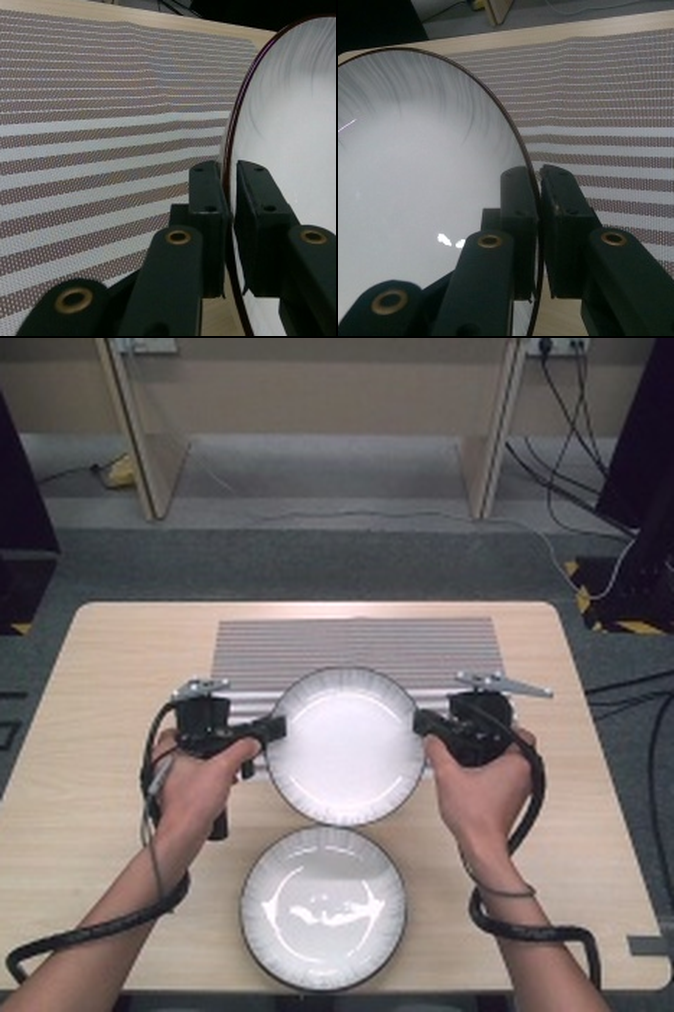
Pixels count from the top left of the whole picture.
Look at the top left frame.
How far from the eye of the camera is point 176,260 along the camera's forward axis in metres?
0.06

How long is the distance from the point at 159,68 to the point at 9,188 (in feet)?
0.69

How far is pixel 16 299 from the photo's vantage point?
18.5cm

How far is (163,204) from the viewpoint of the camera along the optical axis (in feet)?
0.84

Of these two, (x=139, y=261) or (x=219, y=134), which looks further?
(x=219, y=134)

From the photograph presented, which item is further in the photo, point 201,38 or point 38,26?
point 201,38

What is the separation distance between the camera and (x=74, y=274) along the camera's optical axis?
20.2 cm

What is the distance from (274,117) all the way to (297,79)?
2.5 cm

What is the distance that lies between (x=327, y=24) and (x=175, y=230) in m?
0.14

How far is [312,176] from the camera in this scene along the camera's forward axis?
16.5cm

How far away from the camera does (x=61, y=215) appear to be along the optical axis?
0.730 ft

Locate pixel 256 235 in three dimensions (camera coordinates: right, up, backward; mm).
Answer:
(21, -16, -73)

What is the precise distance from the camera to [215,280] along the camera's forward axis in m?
0.08

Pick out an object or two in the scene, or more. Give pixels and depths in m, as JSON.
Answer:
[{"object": "placemat", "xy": [40, 139], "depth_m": 0.253}]

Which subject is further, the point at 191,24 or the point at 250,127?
the point at 191,24

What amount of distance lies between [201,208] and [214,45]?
16.15 inches

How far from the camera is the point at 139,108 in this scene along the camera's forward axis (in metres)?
0.31

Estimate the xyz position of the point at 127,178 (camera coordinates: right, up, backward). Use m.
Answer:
(-0.032, -0.008, -0.258)
